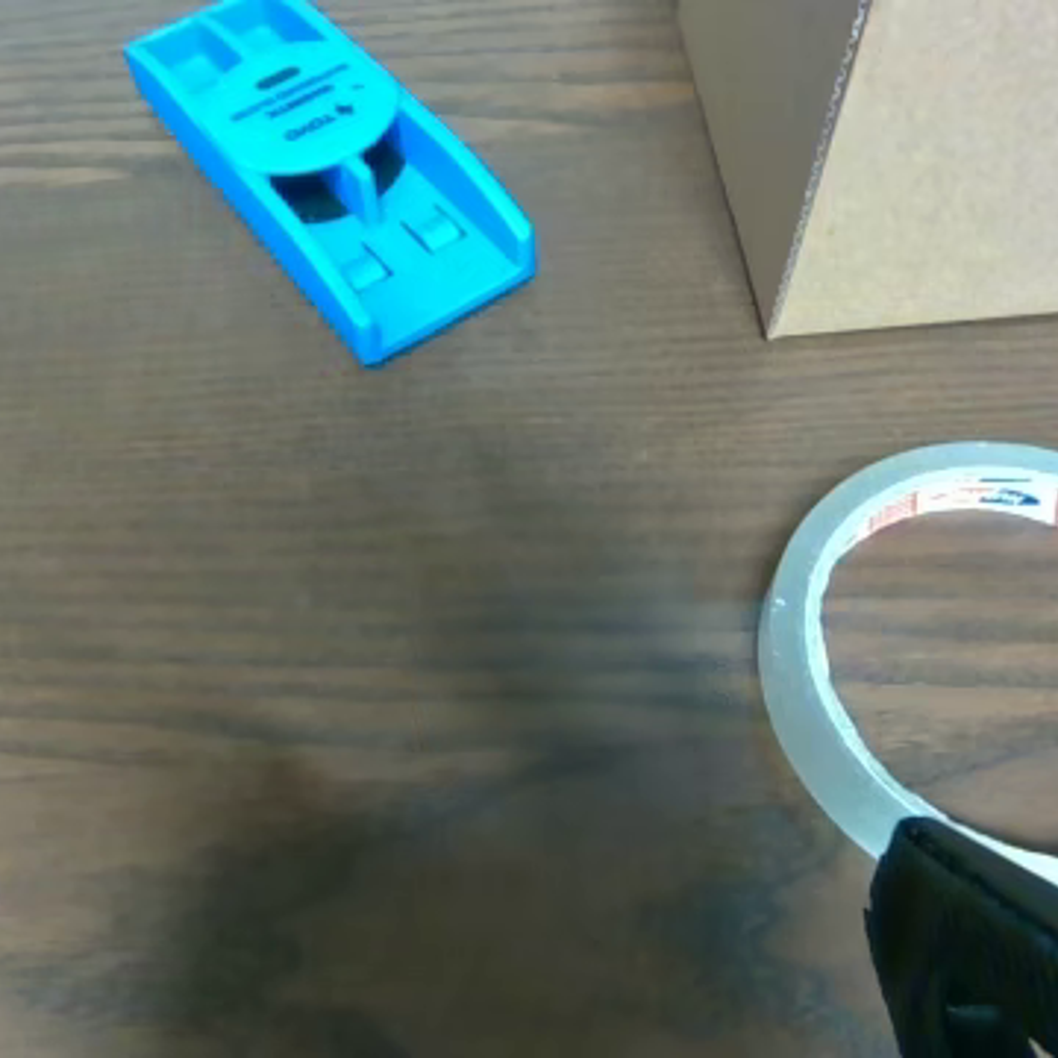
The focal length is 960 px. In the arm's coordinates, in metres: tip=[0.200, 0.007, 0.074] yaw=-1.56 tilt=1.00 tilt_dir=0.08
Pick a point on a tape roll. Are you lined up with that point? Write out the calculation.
Tape roll: at (1030, 483)
Where the gripper would land if lowered vertically: (459, 969)
Offset right in the image ≈ 0.118 m
Offset up in the image ≈ 0.089 m
Image right, in the arm's axes = (cos(yaw), sin(yaw)) = (cos(-1.56), sin(-1.56)) = (0.011, -1.000)
Image up, in the arm's axes = (-sin(yaw), cos(yaw)) = (1.000, 0.011)
Move = offset right · image right + offset up · image up = 0.118 · (0.011, -1.000) + 0.089 · (1.000, 0.011) = (0.090, -0.117) m
Goal = tip + move = (0.200, 0.007) + (0.090, -0.117) = (0.290, -0.110) m
Distance to move = √(0.090² + (-0.117)²) = 0.148 m
Lined up (within 0.02 m)? 0.148 ≥ 0.02, so no
